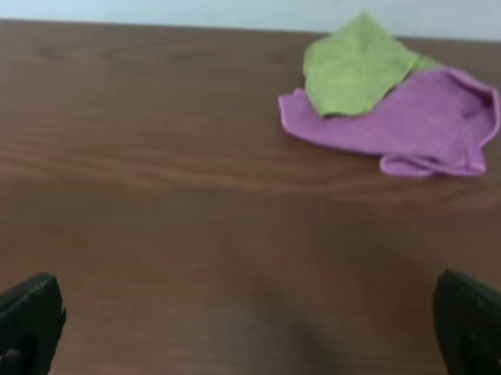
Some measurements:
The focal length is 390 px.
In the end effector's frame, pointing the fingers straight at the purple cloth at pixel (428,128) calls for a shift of 163 millimeters right and 43 millimeters down.
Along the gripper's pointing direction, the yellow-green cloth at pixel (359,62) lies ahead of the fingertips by 379 millimeters.
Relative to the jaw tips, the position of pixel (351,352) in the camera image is lower.
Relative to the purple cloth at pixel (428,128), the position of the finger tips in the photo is lower.
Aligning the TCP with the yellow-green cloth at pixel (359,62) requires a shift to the right.
